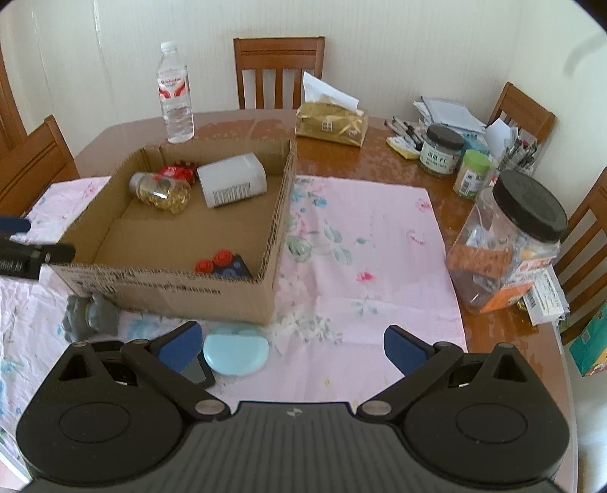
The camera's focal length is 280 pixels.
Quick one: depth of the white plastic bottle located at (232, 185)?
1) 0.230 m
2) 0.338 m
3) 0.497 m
2

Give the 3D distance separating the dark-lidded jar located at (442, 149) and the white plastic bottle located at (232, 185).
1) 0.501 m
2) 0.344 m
2

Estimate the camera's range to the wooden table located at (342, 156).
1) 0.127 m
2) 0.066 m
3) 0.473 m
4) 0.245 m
3

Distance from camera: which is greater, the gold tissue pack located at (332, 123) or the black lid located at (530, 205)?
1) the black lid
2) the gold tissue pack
2

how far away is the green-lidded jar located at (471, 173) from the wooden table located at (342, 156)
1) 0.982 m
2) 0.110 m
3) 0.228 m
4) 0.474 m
3

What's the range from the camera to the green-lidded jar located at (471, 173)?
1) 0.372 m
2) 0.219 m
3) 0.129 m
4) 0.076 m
1

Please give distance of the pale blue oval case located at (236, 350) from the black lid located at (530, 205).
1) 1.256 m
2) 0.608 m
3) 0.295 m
3

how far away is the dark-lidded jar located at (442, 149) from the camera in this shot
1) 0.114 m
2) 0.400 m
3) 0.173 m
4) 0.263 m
2

